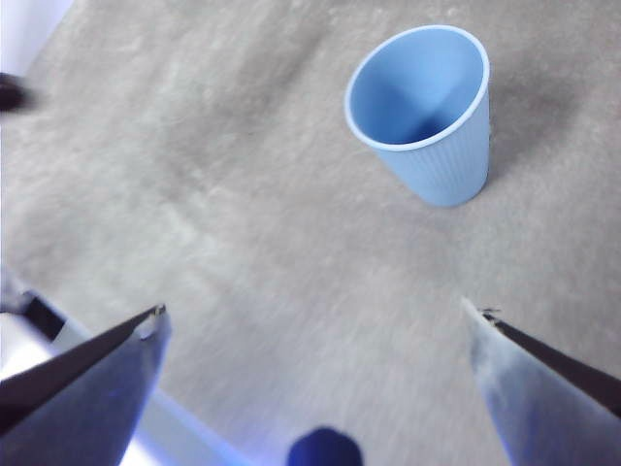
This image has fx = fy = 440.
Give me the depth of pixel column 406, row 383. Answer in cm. Depth: 29.5 cm.
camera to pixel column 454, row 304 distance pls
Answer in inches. The camera is 11.8 in from pixel column 454, row 304.
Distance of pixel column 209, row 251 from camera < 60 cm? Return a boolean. True
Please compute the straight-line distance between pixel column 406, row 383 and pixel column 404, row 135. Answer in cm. roughly 17.6 cm
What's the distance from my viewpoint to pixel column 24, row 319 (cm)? Roughly 50.3 cm.
